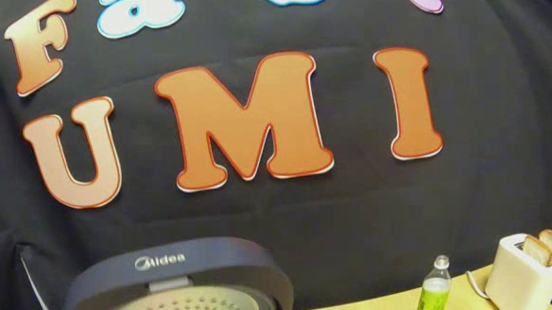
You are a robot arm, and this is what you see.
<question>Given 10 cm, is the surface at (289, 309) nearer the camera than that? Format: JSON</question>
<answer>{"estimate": false}</answer>
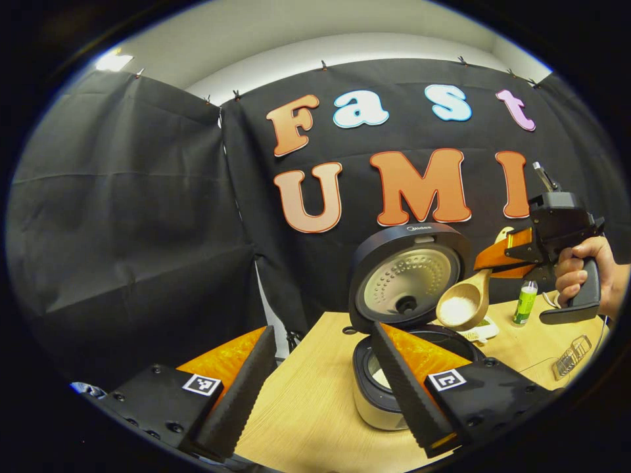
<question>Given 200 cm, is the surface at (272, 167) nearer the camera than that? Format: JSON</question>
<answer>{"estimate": true}</answer>
